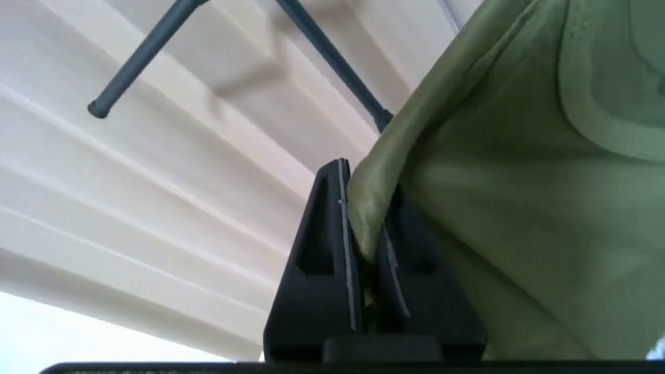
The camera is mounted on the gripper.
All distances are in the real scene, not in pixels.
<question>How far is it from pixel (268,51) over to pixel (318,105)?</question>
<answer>150 millimetres</answer>
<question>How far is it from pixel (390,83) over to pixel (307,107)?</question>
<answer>177 millimetres</answer>
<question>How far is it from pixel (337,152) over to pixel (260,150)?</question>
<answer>180 millimetres</answer>
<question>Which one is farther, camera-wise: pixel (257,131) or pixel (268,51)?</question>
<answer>Pixel (257,131)</answer>
